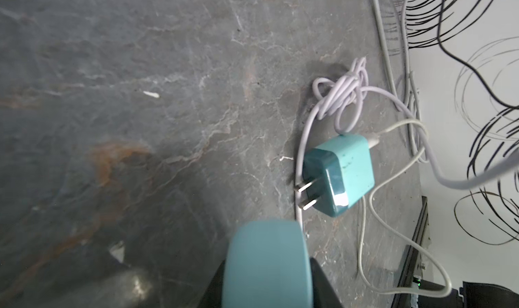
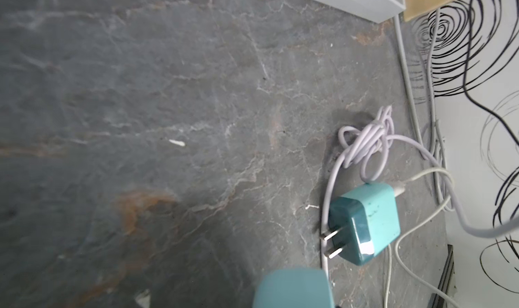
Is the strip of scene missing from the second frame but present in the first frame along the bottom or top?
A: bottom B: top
A

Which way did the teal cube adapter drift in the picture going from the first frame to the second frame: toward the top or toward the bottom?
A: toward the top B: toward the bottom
B

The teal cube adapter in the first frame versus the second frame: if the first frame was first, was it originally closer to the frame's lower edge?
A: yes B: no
B

